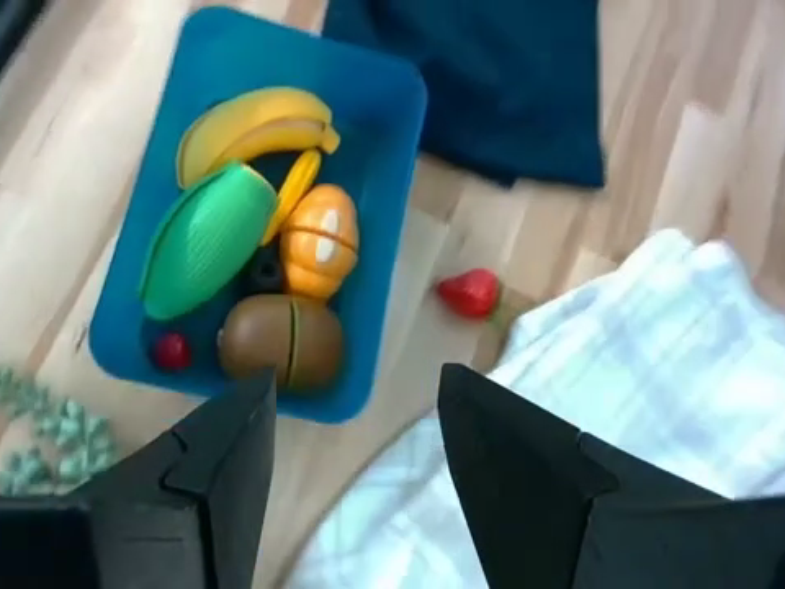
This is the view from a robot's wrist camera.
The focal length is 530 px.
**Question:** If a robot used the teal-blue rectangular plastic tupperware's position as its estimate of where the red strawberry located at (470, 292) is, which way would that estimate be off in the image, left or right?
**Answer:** left

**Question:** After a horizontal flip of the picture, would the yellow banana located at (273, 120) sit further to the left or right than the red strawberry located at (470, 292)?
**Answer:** right

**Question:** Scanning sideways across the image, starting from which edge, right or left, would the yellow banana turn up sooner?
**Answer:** left

